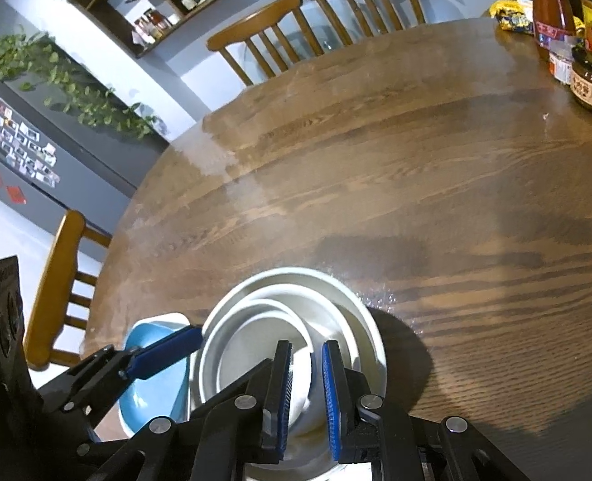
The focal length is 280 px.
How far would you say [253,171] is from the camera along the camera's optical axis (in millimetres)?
372

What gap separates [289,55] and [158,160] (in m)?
0.760

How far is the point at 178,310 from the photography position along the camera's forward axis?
0.310 m

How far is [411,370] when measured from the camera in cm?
16.1

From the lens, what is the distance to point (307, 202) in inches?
11.37

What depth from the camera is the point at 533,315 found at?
132 millimetres

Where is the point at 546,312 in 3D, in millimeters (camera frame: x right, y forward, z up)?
(170, 128, -42)

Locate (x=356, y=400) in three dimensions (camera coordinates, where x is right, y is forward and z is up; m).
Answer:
(0.019, 0.077, -0.051)

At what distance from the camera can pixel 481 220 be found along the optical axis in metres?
0.186

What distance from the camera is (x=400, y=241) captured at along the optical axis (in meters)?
0.214

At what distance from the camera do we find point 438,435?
0.059 metres

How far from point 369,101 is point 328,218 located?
7.61 inches

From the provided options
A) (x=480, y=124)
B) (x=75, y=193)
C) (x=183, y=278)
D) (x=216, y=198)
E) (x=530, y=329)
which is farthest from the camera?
(x=75, y=193)

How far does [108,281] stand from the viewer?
479mm

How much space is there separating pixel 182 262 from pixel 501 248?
1.177 ft

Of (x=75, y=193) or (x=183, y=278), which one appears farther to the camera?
(x=75, y=193)

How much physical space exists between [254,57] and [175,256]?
1.173m

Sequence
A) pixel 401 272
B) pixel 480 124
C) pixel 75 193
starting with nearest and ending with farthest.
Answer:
pixel 401 272 → pixel 480 124 → pixel 75 193

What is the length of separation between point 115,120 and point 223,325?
4.633ft

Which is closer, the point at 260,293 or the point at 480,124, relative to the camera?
the point at 260,293

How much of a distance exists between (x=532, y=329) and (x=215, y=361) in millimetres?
221

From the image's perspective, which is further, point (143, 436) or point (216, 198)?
point (216, 198)

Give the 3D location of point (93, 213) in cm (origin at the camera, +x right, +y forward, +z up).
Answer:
(-107.2, 119.9, 18.2)
